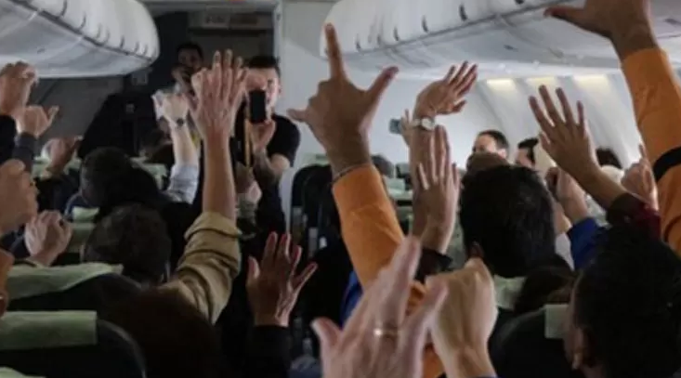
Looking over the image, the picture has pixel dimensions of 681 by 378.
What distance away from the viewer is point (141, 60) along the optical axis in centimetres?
1449

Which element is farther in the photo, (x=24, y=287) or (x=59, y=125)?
(x=59, y=125)

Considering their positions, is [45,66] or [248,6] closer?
[45,66]

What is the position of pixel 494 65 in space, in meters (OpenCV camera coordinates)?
(1.41, -1.13, 11.17)

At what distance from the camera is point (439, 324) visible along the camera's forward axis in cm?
161

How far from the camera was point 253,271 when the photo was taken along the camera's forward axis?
3449 mm

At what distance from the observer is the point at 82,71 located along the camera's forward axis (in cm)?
1393

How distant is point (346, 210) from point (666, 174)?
0.64 m

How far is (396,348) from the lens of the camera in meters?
1.23

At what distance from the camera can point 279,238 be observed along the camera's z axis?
11.2 ft

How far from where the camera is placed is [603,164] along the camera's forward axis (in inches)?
358

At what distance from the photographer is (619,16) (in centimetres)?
238

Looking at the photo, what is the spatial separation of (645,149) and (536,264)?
1284 mm

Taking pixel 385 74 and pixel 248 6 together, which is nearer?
pixel 385 74

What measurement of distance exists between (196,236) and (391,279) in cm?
260

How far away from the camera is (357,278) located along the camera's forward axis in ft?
8.18

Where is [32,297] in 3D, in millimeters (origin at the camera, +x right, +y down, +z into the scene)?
(-850, 303, 3525)

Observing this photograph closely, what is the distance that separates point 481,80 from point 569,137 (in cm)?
1186

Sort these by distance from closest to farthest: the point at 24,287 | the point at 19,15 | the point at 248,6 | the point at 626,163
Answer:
1. the point at 24,287
2. the point at 19,15
3. the point at 626,163
4. the point at 248,6

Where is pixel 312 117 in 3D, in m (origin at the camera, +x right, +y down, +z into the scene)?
(-0.06, -0.15, 2.57)

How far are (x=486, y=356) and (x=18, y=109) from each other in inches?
138

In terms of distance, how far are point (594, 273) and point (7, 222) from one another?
1070 millimetres

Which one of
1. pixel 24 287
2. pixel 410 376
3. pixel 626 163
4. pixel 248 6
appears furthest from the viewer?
pixel 248 6
